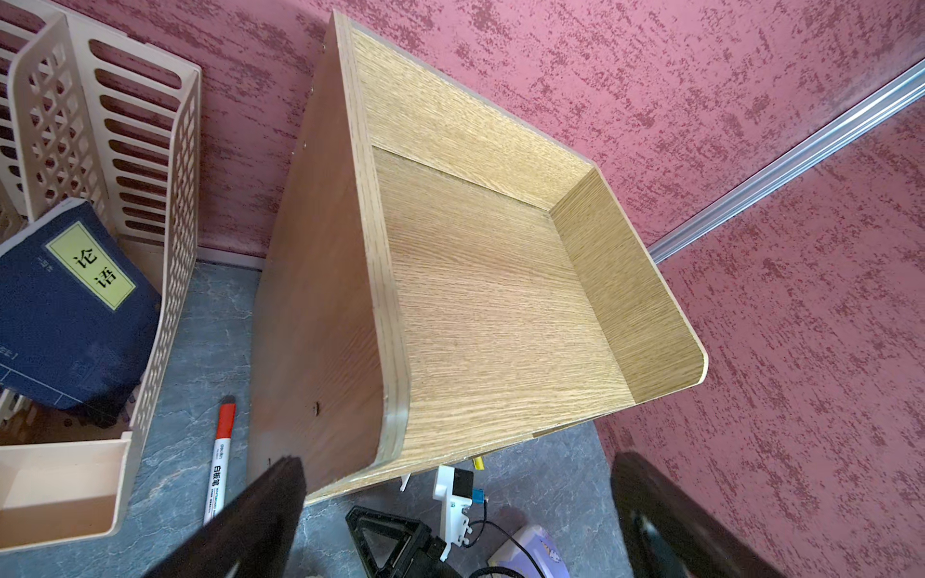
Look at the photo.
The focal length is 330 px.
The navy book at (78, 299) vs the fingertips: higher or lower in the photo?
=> Higher.
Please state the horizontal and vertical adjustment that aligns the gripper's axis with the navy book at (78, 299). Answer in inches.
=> Left: 13.6 in / down: 2.2 in.
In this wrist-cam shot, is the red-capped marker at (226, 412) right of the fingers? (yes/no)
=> No.
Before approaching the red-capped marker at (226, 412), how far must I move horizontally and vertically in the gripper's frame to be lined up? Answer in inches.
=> Left: 11.1 in / down: 8.5 in.
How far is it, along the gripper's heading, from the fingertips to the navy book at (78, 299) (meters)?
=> ~0.196 m.
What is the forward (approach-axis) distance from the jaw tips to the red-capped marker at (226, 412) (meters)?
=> ~0.224 m.
